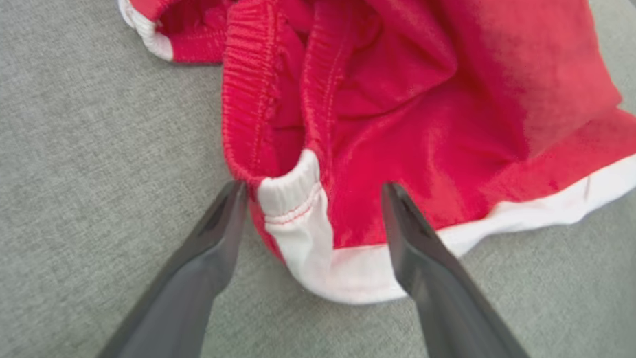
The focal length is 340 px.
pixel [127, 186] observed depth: 0.123 m
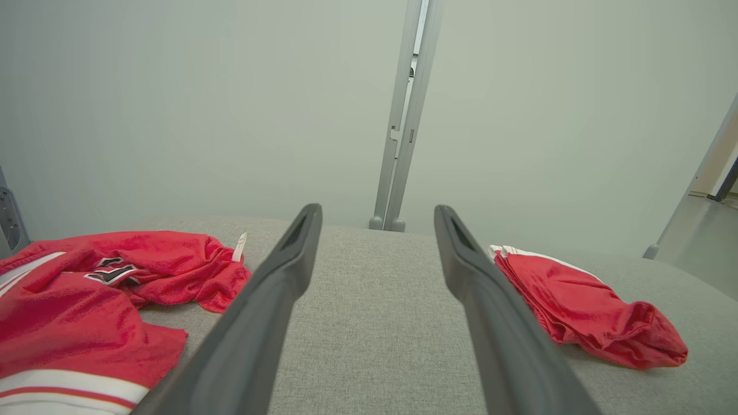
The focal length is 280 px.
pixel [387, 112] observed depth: 0.724 m
